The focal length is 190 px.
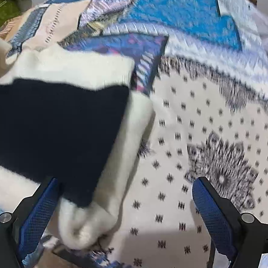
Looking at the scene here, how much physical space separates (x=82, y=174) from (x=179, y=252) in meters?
0.09

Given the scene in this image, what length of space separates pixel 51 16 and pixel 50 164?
23.11 inches

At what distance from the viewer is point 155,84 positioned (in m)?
0.21

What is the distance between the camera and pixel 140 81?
21.1 cm

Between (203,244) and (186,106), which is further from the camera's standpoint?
(186,106)

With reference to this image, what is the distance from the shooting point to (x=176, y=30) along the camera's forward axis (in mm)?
294

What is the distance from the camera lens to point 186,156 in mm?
187

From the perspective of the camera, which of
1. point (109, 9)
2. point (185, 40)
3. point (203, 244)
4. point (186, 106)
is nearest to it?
point (203, 244)

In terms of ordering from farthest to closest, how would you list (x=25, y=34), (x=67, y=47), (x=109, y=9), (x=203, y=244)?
1. (x=25, y=34)
2. (x=109, y=9)
3. (x=67, y=47)
4. (x=203, y=244)

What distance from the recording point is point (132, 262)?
0.367ft

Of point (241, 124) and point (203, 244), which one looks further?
point (241, 124)

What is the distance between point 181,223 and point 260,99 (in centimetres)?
21.6

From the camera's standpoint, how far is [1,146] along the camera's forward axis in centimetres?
13.2

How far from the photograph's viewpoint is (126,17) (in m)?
0.33

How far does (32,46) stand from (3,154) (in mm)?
448

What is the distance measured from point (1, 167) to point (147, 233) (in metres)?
0.13

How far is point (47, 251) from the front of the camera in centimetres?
11.4

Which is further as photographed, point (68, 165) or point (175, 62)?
point (175, 62)

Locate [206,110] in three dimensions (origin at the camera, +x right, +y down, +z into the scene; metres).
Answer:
(0.087, -0.028, 0.212)

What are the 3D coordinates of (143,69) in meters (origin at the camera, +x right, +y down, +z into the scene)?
(0.012, -0.079, 0.221)

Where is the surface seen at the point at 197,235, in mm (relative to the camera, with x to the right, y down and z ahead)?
(51, 80, 127)

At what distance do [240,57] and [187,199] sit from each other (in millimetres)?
280

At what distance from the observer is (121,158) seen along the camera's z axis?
0.15 m
